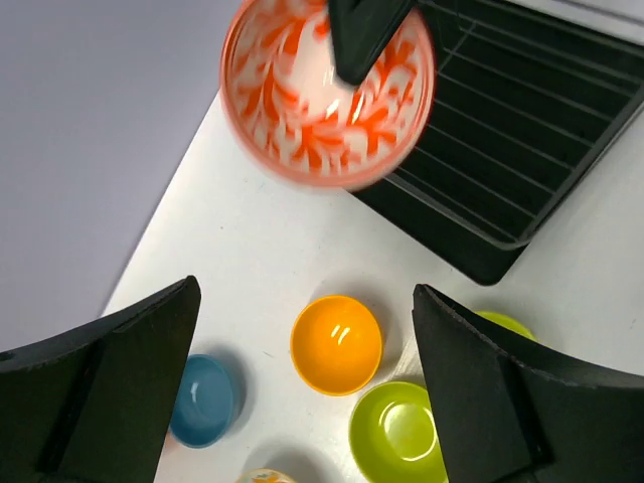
The distance from the camera to pixel <523, 313> is 43.0 cm.
Looking through the camera, the shiny plastic orange bowl at <335, 343> is about 48.3 cm away.
A string stretched from the shiny plastic orange bowl at <335, 343> to pixel <153, 218> would measure 39.6 cm.
